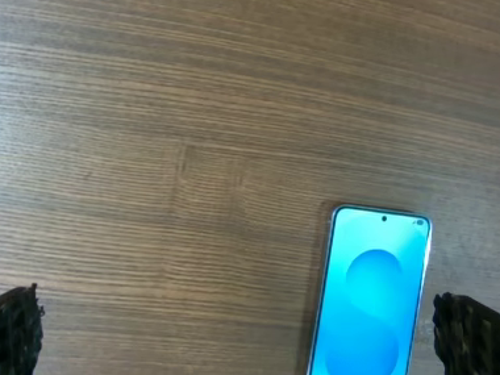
Give the along-axis distance from the fingertip plane to the phone @ (x=379, y=240).
[A] 1.5 inches [B] 3.0 inches [C] 0.7 inches [D] 6.2 inches
D
Tell me whether the phone @ (x=379, y=240) sits left of the fingers.
[A] No [B] Yes
A
